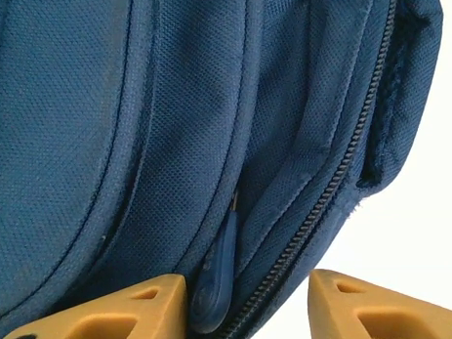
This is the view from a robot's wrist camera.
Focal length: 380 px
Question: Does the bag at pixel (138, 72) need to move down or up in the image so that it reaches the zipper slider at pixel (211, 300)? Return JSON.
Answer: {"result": "down"}

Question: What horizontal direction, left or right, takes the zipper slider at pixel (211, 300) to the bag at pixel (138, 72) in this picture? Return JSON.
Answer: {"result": "left"}

